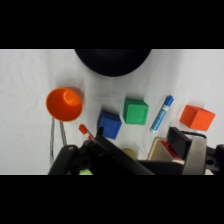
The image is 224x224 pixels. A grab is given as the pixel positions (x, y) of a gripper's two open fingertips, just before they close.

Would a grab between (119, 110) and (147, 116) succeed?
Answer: Yes

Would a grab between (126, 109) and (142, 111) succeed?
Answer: No

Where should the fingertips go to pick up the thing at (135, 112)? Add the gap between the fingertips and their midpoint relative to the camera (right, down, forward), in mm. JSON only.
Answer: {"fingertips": [[119, 108], [148, 111]], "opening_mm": 86, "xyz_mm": [62, -9, 345]}

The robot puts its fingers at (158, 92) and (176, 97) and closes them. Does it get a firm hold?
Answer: No

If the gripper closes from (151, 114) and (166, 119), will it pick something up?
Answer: Yes

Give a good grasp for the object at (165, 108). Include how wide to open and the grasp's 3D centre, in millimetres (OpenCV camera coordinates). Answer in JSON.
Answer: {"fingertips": [[155, 112], [165, 116]], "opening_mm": 37, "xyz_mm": [147, 3, 372]}

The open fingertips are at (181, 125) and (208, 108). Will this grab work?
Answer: Yes

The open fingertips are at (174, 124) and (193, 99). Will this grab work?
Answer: No

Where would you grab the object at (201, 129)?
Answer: [[183, 127], [206, 107]]

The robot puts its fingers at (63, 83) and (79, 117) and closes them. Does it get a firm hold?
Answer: Yes

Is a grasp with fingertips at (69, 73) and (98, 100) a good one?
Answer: No

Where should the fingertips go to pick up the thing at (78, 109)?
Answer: [[53, 88], [81, 115]]

